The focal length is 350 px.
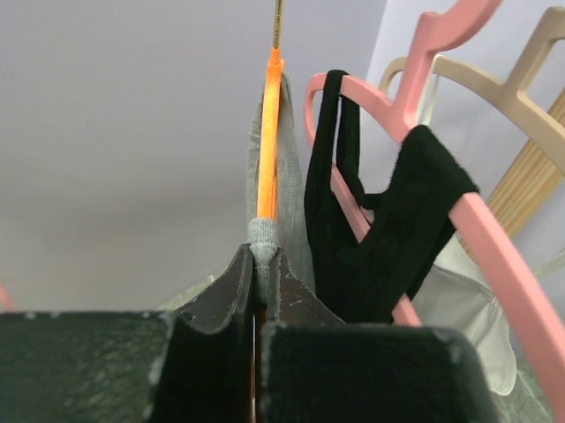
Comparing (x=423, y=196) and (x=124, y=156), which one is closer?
(x=423, y=196)

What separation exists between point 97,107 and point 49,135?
5.4 centimetres

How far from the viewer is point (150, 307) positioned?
0.603 m

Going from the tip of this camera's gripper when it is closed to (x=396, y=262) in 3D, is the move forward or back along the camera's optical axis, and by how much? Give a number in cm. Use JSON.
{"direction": "forward", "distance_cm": 7.3}

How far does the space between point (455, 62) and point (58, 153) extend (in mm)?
398

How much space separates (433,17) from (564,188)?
462 mm

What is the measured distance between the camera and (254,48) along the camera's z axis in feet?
1.482

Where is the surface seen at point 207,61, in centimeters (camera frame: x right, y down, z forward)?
(-8.9, -18.6, 41.8)

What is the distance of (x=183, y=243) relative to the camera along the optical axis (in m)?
0.572

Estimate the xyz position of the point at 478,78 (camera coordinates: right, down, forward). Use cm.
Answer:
(15.5, -10.6, 26.8)

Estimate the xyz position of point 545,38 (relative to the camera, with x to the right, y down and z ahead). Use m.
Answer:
(0.165, -0.110, 0.214)

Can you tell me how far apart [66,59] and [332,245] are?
0.302 meters

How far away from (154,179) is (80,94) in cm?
14.3

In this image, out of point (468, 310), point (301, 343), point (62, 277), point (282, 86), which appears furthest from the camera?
point (62, 277)

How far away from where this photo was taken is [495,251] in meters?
0.145

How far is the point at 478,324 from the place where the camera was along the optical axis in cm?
28.7

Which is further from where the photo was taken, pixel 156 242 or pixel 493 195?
pixel 156 242

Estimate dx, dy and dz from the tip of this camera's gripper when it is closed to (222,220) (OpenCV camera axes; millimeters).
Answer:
(-98, -5, 456)

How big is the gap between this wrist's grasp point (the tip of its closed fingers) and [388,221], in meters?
0.107

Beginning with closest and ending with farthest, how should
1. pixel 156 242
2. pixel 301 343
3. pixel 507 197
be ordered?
pixel 301 343 → pixel 507 197 → pixel 156 242

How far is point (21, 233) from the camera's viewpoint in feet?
1.250

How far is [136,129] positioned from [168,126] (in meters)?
0.041

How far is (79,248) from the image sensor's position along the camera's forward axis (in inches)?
17.39

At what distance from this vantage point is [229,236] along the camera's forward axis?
646 millimetres

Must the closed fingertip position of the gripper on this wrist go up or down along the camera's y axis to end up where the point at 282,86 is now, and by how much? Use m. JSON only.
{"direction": "up", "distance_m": 0.074}

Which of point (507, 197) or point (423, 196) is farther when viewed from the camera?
point (507, 197)

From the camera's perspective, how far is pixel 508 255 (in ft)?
0.466
